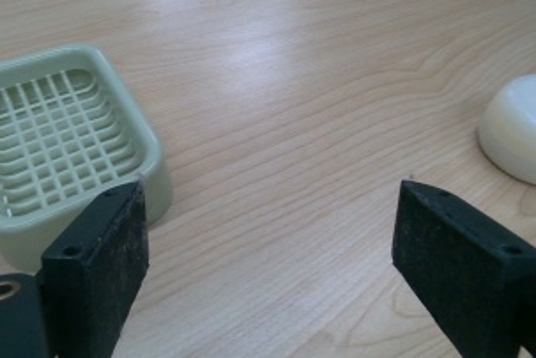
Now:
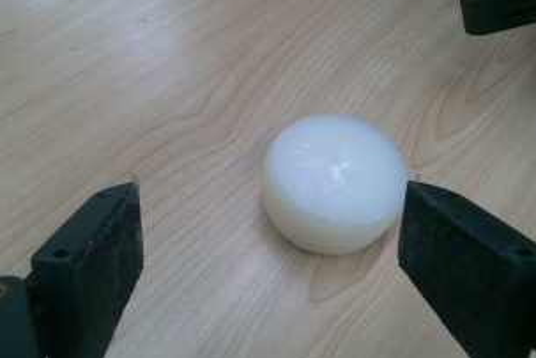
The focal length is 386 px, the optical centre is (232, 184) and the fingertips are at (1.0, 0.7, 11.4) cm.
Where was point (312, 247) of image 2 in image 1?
[524, 175]
